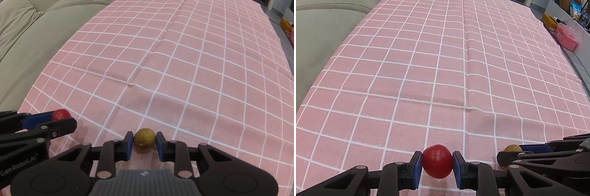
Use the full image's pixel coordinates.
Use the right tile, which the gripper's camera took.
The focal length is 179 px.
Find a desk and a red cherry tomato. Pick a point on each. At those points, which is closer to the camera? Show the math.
Desk: pixel (462, 61), depth ≈ 32.1 cm
Red cherry tomato: pixel (437, 164), depth ≈ 13.6 cm
Compare the depths: 13.6 < 32.1
Answer: red cherry tomato
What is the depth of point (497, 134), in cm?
24.0
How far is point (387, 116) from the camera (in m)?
0.232
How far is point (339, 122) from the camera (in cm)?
21.5
